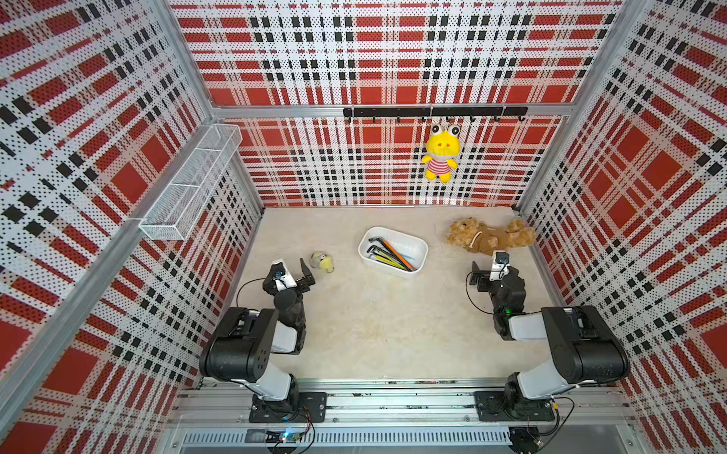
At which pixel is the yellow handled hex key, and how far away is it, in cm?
(381, 258), 106.0 cm
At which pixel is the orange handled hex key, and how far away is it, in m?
(386, 243), 1.091 m
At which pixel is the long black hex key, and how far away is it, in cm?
(391, 257), 105.7 cm
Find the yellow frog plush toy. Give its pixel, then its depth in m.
(443, 143), 0.931 m
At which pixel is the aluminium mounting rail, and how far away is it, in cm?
(360, 415), 74.1 cm
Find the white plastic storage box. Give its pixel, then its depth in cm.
(397, 252), 106.6 cm
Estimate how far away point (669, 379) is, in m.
0.65
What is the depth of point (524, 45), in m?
0.79
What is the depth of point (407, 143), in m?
1.05
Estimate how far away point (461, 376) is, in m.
0.81
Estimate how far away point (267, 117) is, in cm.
95.5
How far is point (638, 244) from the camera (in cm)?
72.0
